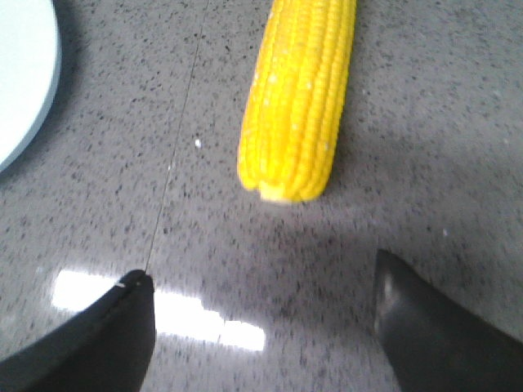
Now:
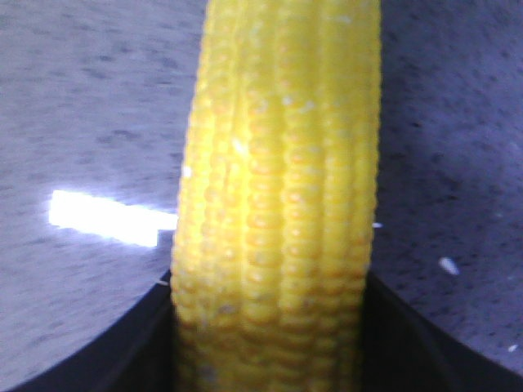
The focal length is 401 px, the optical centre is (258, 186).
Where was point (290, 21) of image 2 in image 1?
out of view
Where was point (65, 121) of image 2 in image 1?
[148, 33]
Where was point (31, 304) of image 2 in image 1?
[117, 146]
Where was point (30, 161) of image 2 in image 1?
[125, 57]
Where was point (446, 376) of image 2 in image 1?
on the gripper
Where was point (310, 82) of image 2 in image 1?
out of view
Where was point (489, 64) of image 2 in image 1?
out of view
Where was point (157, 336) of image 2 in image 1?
on the gripper
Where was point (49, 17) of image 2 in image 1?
out of view
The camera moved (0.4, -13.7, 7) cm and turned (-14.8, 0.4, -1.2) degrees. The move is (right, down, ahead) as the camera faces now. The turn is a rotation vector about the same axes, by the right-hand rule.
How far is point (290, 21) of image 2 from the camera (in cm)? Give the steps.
Same point in image 1: out of view, so can't triangulate
Depth ≈ 8.4 cm
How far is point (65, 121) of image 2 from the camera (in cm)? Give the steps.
Same point in image 1: (148, 33)
Lens distortion: small
Corrected for the turn = (148, 33) rotated by (14.8, -0.4, 1.2) degrees = (133, -105)
Disparity in y = -105 - 121 = -226 px
Pixels from centre = -105 - 186 = -291 px
Depth = (focal length · move down - pixels from centre · move ahead) / disparity = (401 · (-13.7) - (-291) · 7) / (-226) = (-5493.7 - (-2037)) / (-226) = -3456.7 / (-226) = 15.3 cm
